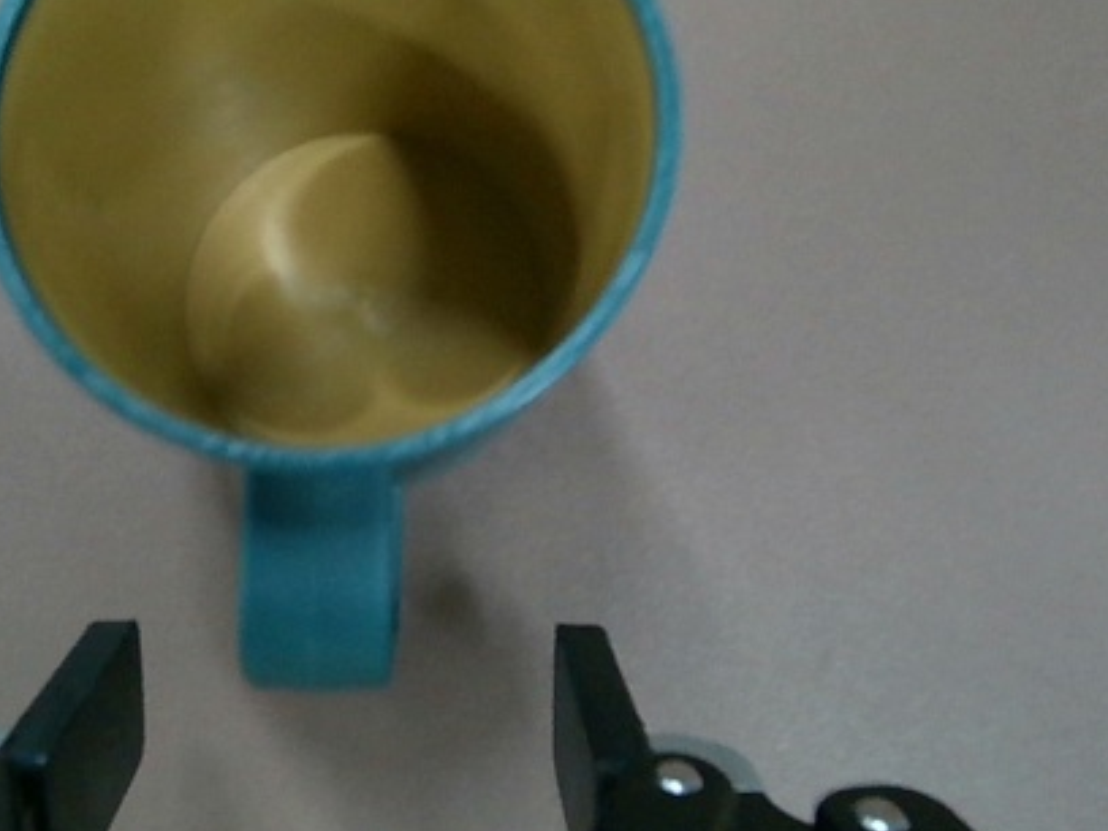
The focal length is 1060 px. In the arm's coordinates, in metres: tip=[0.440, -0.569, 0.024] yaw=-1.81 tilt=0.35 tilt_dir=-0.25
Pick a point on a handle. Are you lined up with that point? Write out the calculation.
Handle: pixel (321, 571)
Spot straight below the gripper: (356, 691)
Error right in the image ≈ 0.000 m
Error up in the image ≈ 0.020 m
Image right, in the arm's axes = (cos(yaw), sin(yaw)) = (cos(-1.81), sin(-1.81)) = (-0.237, -0.972)
Image up, in the arm's axes = (-sin(yaw), cos(yaw)) = (0.972, -0.237)
Move = error right × image right + error up × image up = 0.000 × (-0.237, -0.972) + 0.020 × (0.972, -0.237) = (0.019, -0.005) m
Goal = tip + move = (0.440, -0.569) + (0.019, -0.005) = (0.459, -0.574) m
Length of the move = √(0.019² + (-0.005)²) = 0.01965 m
Lined up (within 0.02 m)? 0.01965 < 0.02, so yes
